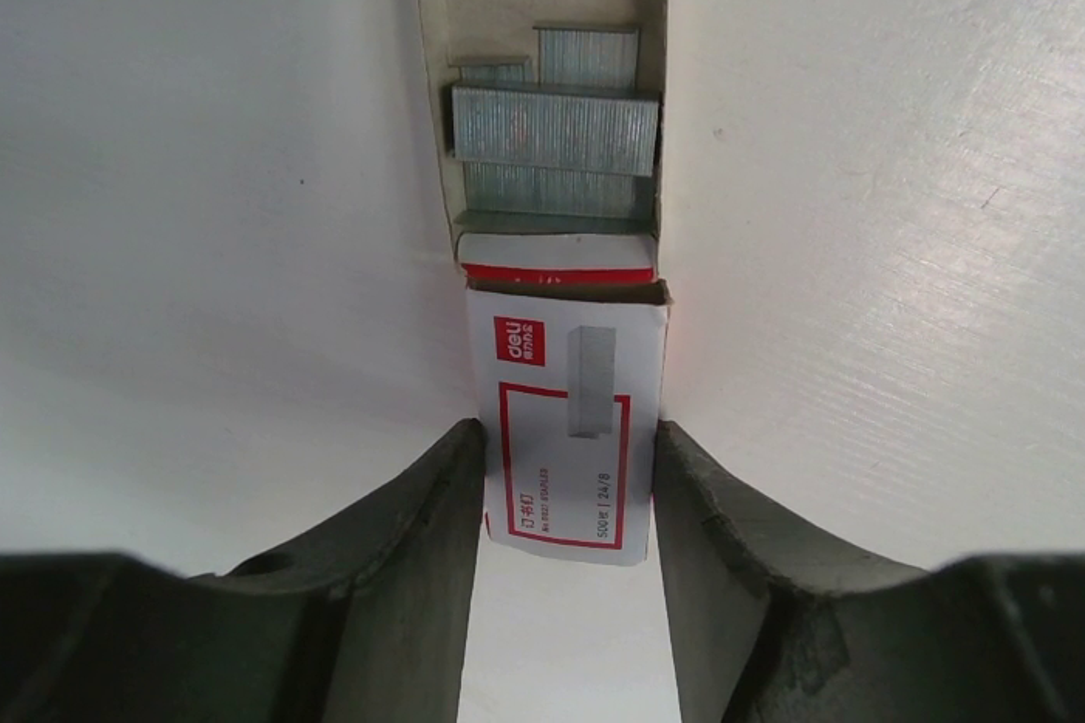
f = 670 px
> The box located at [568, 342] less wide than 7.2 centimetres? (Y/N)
Y.
